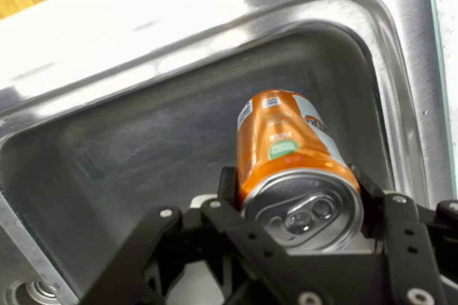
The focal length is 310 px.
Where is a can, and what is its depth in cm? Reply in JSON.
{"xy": [298, 193], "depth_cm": 13.6}
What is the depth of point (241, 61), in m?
0.365
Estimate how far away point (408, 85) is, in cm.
25.1
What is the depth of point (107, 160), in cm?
42.0
